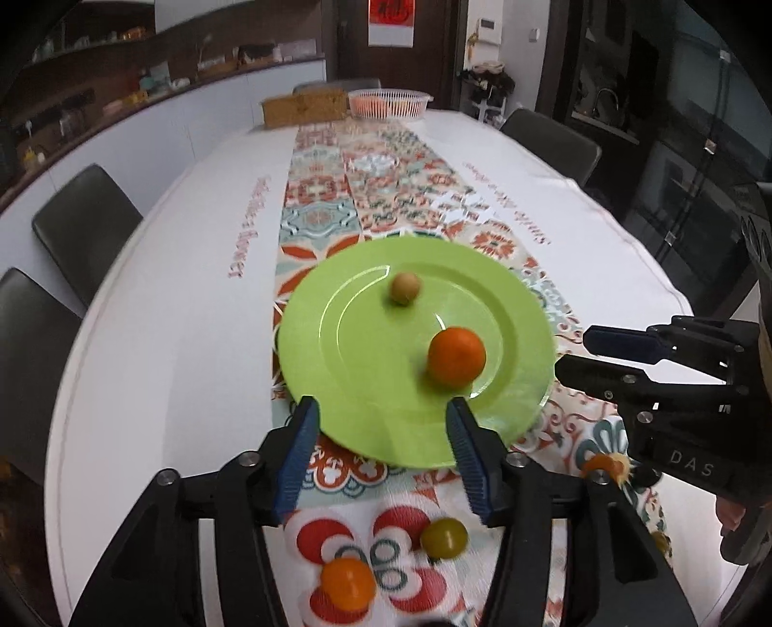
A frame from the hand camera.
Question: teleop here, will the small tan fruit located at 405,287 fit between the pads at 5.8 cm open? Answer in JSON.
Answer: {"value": true}

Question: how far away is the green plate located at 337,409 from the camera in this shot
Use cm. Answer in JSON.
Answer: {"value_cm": 18.6}

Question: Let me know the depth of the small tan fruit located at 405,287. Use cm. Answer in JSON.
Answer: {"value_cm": 24.3}

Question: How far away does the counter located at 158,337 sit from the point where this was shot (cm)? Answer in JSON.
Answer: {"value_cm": 23.8}

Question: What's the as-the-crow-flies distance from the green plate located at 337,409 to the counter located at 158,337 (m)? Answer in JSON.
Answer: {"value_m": 0.208}

